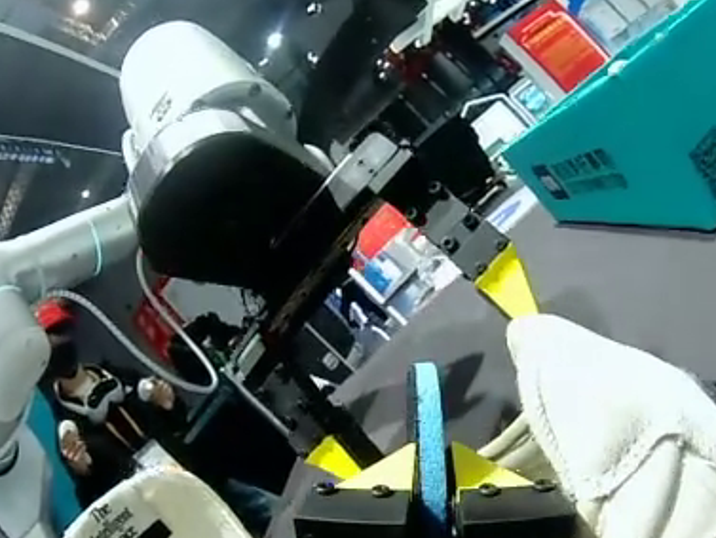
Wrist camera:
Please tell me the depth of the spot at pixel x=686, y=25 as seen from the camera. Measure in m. 0.186 m
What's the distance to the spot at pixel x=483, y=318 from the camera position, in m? 0.510 m
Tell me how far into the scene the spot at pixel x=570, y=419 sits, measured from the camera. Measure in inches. 2.9 in
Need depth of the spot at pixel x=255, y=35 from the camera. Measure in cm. 523.0 cm
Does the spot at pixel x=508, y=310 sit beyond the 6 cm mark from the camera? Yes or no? yes
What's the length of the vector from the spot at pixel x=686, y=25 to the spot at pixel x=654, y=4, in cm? 751.7 cm
